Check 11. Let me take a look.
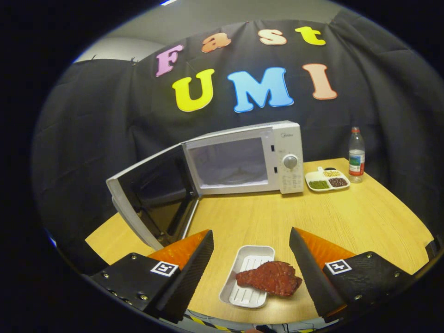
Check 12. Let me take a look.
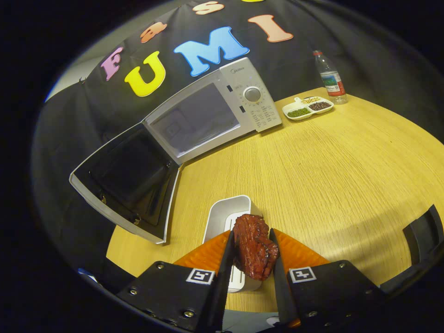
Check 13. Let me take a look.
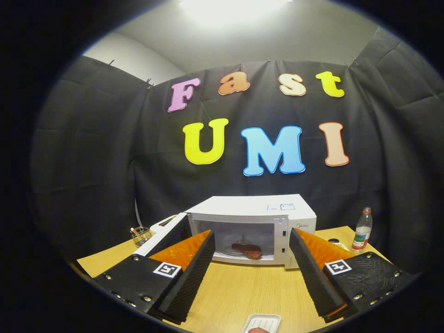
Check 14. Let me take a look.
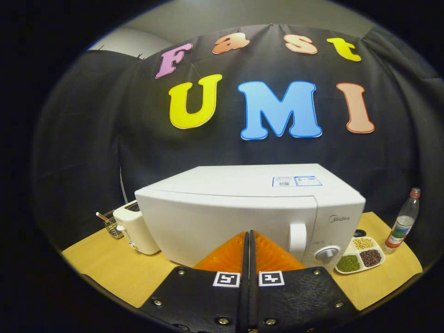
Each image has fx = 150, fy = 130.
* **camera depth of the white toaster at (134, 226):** 329 mm
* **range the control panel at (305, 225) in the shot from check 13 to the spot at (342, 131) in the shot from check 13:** 722 mm
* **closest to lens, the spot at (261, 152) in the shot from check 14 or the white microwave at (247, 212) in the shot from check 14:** the white microwave at (247, 212) in the shot from check 14
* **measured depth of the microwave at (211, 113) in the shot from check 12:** 430 mm
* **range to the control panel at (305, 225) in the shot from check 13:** 306 mm
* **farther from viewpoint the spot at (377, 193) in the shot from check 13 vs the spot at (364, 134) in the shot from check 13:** the spot at (364, 134) in the shot from check 13
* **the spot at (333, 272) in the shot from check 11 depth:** 43 mm
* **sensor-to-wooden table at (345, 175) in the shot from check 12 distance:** 170 mm
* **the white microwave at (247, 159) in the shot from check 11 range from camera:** 475 mm
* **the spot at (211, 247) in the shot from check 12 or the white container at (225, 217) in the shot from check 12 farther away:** the white container at (225, 217) in the shot from check 12
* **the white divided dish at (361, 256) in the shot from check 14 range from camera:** 172 mm
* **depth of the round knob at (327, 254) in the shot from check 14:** 141 mm
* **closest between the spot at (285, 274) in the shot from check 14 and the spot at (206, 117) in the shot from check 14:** the spot at (285, 274) in the shot from check 14
